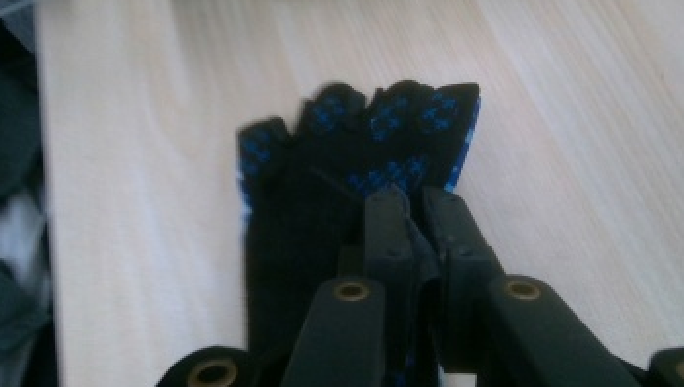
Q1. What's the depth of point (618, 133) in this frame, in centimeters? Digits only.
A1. 14.3

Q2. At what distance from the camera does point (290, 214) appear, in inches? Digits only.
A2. 5.3

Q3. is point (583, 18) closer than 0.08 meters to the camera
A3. No

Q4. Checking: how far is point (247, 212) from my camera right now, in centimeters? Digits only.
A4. 14.6

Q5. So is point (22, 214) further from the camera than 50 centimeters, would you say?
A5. No

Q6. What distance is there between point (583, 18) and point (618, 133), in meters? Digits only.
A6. 0.051

